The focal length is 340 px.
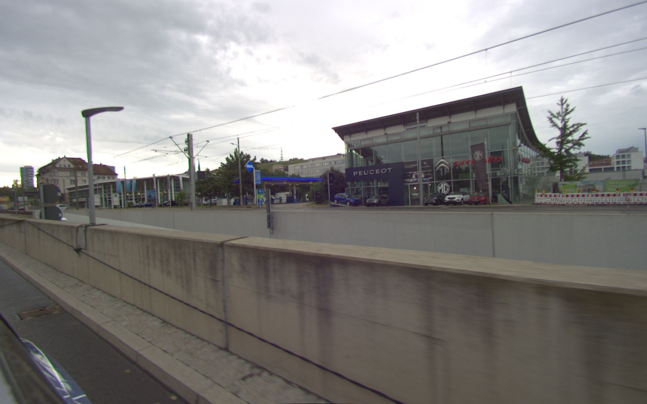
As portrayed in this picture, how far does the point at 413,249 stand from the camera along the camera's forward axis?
11.8m

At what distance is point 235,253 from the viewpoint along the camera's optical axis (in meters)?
18.8

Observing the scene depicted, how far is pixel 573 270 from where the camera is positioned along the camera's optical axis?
8858mm

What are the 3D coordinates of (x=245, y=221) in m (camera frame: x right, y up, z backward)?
(-3.90, -1.07, -18.09)

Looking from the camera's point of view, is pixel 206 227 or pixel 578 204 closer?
pixel 206 227

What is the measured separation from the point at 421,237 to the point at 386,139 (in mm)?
37895

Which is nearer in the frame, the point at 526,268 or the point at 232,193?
the point at 526,268

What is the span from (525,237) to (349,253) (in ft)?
20.6

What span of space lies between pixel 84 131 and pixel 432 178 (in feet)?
139

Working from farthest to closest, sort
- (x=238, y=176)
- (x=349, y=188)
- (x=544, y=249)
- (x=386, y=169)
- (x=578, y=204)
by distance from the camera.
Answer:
1. (x=238, y=176)
2. (x=349, y=188)
3. (x=386, y=169)
4. (x=578, y=204)
5. (x=544, y=249)

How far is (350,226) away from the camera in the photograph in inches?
534

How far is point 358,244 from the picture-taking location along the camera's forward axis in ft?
43.7

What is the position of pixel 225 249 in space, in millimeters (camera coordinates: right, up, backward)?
(-5385, -2747, -19458)

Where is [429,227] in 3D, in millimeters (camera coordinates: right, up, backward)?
(3774, -876, -11391)

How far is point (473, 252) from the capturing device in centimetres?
1048

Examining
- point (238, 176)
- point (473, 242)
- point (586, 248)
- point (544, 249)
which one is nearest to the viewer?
point (586, 248)

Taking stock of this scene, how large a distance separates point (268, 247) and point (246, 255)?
1927 millimetres

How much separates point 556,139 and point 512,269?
133 feet

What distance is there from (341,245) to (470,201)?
27.6 meters

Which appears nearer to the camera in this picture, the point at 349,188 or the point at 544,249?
the point at 544,249

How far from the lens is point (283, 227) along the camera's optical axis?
16138mm

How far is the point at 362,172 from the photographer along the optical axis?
50438mm

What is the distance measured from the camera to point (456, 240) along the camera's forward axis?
35.6 ft
